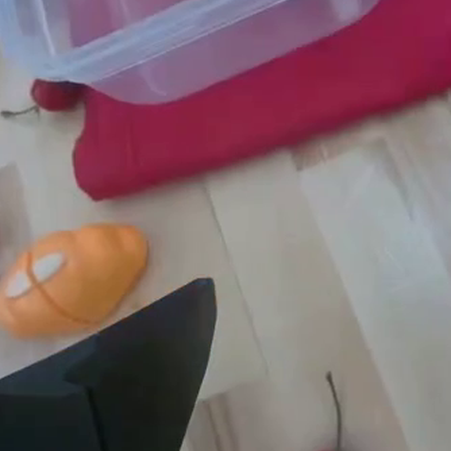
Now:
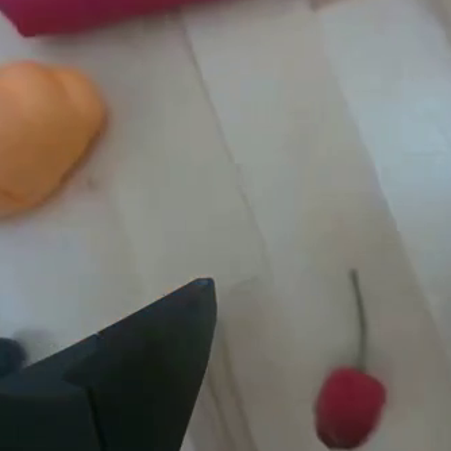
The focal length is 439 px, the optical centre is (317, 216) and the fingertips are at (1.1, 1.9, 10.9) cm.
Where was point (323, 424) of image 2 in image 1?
out of view
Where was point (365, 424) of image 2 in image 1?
out of view
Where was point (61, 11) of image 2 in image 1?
[121, 186]
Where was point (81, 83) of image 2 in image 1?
[132, 234]
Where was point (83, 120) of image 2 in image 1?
[132, 263]
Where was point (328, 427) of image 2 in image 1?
out of view
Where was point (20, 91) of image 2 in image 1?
[92, 247]
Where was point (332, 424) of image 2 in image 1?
out of view
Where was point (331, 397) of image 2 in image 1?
out of view
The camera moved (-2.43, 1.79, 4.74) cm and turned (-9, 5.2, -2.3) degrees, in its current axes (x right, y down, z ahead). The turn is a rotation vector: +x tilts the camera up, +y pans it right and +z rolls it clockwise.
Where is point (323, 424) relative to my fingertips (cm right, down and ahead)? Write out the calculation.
In image 1: out of view, so can't triangulate
Estimated depth ≈ 12.3 cm
Right of the camera = (x − centre x) × depth ÷ focal length = (323 − 317) × 12.3 ÷ 439 = 0.2 cm
Down from the camera = (y − centre y) × depth ÷ focal length = (424 − 216) × 12.3 ÷ 439 = 5.8 cm
Offset = (right, down, depth) − fingertips = (0.2, 5.8, 12.3) − (1.1, 1.9, 10.9) = (-0.9, 3.9, 1.4) cm
Between the fingers? no
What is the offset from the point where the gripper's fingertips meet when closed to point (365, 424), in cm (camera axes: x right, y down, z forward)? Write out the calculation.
In image 1: out of view, so can't triangulate
Estimated depth ≈ 12.1 cm
Right of the camera = (x − centre x) × depth ÷ focal length = (365 − 317) × 12.1 ÷ 439 = 1.3 cm
Down from the camera = (y − centre y) × depth ÷ focal length = (424 − 216) × 12.1 ÷ 439 = 5.7 cm
Offset = (right, down, depth) − fingertips = (1.3, 5.7, 12.1) − (1.1, 1.9, 10.9) = (0.2, 3.8, 1.2) cm
Between the fingers? no
